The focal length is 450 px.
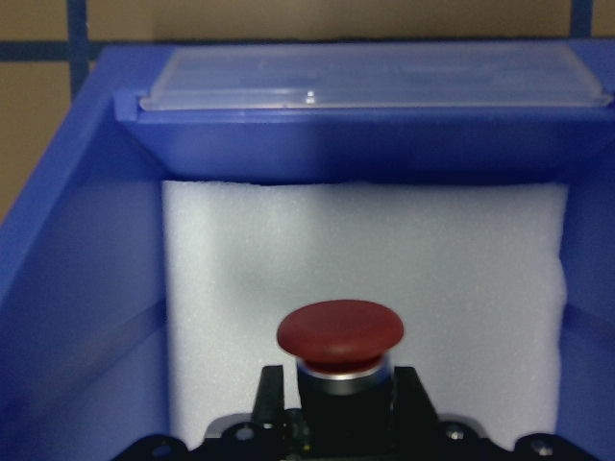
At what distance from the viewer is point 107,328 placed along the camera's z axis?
15.3 cm

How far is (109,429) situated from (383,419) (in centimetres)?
9.8

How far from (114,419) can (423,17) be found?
214mm

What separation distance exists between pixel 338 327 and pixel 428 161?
0.083 metres

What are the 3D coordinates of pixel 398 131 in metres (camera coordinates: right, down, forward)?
(0.031, -0.036, 0.158)

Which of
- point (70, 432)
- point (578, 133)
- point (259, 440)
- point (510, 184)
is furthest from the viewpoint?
point (510, 184)

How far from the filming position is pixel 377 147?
0.170 meters

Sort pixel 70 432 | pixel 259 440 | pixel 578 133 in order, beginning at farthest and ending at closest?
pixel 578 133 > pixel 70 432 > pixel 259 440

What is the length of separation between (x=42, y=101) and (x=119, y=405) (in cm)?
15.5

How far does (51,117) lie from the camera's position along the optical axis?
22.1 cm

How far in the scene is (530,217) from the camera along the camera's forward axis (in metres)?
0.190

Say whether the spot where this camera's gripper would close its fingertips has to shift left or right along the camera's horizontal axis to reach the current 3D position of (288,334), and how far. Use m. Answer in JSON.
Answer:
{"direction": "left", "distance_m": 0.019}

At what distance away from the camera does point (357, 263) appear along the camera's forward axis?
0.641 feet

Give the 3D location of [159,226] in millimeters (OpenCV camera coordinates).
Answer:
(-64, -3, 190)

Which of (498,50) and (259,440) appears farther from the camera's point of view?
(498,50)

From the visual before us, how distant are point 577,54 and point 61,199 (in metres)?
0.179

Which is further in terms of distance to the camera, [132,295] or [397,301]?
[397,301]

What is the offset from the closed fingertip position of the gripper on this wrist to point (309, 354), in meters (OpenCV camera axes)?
(-0.012, -0.022, -0.031)

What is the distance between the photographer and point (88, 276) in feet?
0.462

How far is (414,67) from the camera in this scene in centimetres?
16.2

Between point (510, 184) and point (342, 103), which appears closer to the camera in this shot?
point (342, 103)

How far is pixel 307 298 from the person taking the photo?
197 millimetres

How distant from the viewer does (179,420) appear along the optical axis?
202 millimetres

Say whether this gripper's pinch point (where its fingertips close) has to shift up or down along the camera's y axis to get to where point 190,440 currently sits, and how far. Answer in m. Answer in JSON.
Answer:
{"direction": "down", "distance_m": 0.038}

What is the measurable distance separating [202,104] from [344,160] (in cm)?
5.9

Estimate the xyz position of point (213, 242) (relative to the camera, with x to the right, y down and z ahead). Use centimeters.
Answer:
(-4.2, 0.4, 19.5)

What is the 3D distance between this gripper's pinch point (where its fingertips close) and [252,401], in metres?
0.060
